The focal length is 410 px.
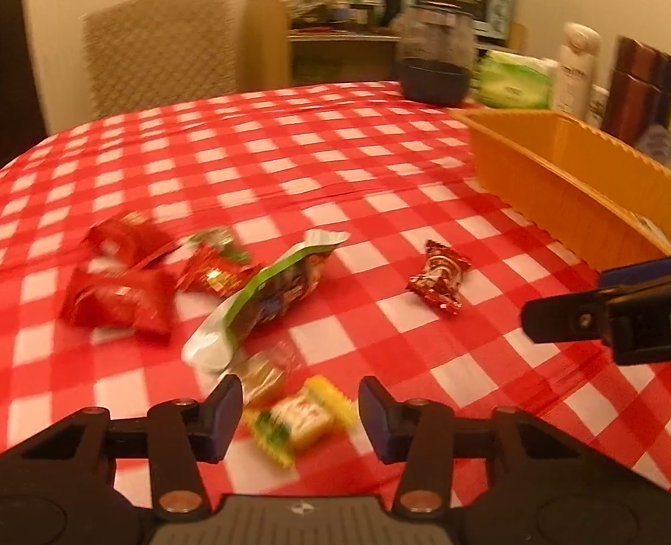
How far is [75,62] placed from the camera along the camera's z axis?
100.8 cm

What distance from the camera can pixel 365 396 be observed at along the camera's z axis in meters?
0.127

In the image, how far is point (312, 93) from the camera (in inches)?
24.09

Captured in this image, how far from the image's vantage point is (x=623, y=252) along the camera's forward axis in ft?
0.780

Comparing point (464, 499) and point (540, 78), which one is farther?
point (540, 78)

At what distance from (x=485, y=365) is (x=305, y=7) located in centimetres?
120.6

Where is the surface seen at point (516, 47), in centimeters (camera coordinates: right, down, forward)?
(67.7, -82.1, 123.8)

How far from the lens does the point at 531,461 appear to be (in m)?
0.068

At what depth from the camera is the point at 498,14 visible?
1.178 metres

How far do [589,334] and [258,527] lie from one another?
0.132 m

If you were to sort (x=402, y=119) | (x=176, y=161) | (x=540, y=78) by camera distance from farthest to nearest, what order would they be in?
(x=540, y=78)
(x=402, y=119)
(x=176, y=161)

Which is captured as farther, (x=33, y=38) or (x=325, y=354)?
(x=33, y=38)

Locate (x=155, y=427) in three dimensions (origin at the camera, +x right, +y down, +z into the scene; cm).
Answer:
(-4.0, 3.5, 8.1)

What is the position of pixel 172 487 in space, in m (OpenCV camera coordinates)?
(-0.028, 0.038, 0.060)

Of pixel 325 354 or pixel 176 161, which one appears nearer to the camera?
pixel 325 354

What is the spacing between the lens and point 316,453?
16.4cm

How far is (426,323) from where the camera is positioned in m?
0.230

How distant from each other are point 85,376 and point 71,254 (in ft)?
0.394

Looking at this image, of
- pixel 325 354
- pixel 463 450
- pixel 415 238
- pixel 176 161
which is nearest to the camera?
pixel 463 450

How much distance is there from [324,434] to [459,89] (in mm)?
579

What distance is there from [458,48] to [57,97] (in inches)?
48.74

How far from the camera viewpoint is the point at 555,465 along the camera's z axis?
0.214 feet

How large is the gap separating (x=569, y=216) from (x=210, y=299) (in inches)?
10.47
